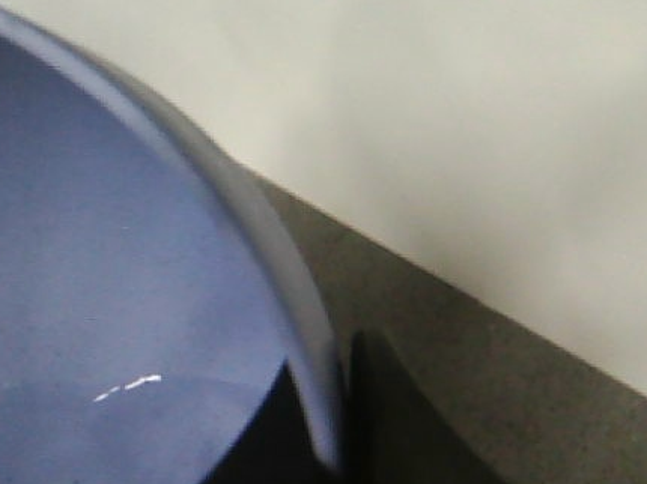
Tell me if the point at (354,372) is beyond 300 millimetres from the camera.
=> nope
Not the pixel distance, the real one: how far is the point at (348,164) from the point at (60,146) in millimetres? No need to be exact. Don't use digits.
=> three hundred two millimetres
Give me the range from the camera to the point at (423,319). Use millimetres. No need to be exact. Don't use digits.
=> four hundred eleven millimetres
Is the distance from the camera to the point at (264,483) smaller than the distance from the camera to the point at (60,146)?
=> yep
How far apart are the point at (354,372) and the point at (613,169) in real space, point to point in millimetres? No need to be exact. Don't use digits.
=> two hundred forty-four millimetres
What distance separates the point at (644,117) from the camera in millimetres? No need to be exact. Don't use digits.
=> two hundred eighty-five millimetres
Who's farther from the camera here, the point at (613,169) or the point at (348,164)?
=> the point at (348,164)
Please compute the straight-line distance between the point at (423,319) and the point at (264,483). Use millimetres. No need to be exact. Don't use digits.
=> three hundred forty-one millimetres
